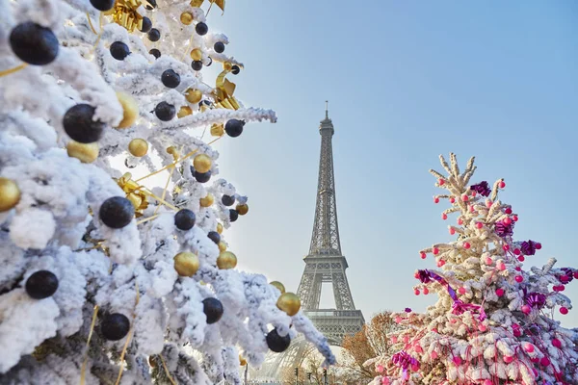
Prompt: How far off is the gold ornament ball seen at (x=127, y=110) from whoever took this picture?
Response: 1.027 meters

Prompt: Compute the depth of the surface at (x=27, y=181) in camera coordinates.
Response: 0.941 meters

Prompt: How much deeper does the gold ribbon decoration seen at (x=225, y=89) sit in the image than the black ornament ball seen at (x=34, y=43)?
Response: 0.857 meters

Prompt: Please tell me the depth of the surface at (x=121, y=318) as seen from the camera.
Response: 1.090 meters

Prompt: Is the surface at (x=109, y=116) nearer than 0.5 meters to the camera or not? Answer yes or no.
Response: No

